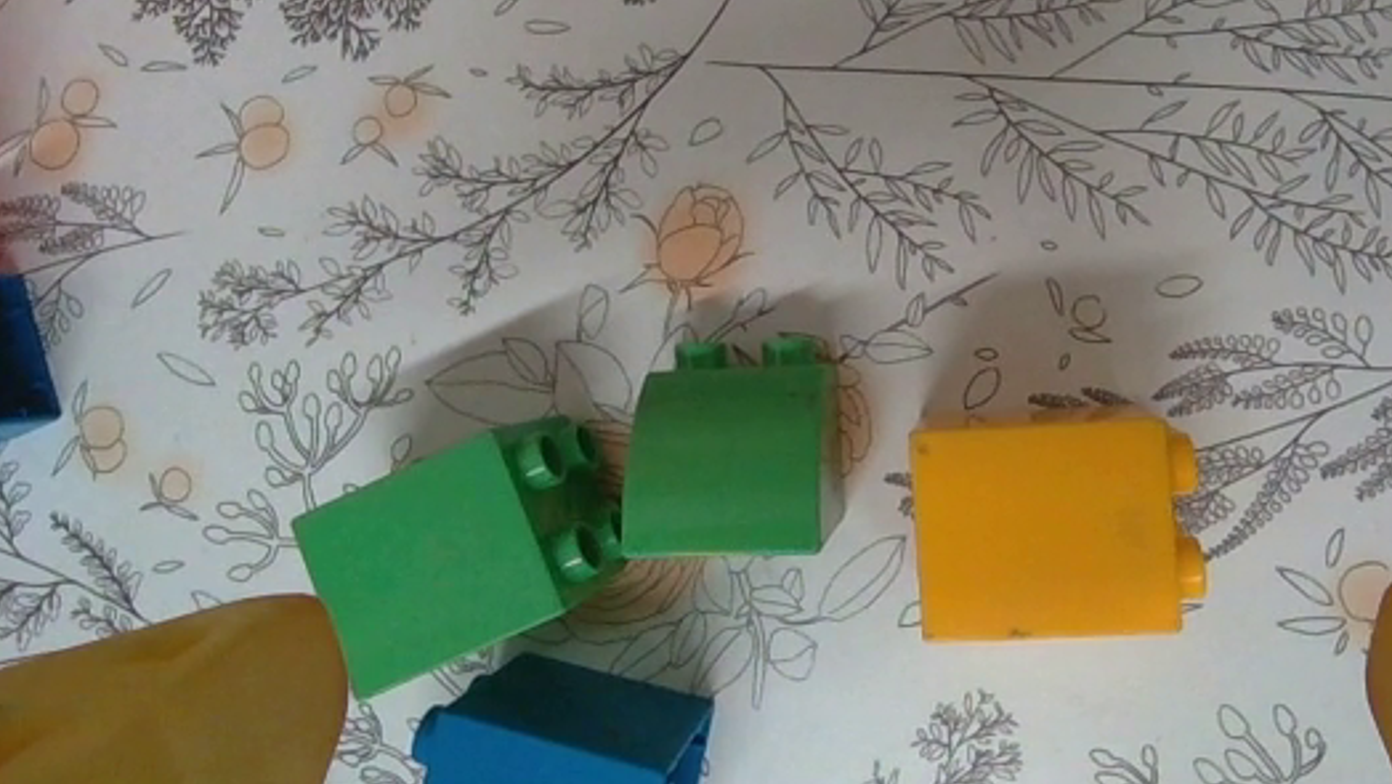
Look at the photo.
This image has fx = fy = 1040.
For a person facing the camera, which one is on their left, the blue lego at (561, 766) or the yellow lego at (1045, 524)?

The yellow lego.

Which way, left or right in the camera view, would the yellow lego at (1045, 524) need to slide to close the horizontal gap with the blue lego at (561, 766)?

Left.

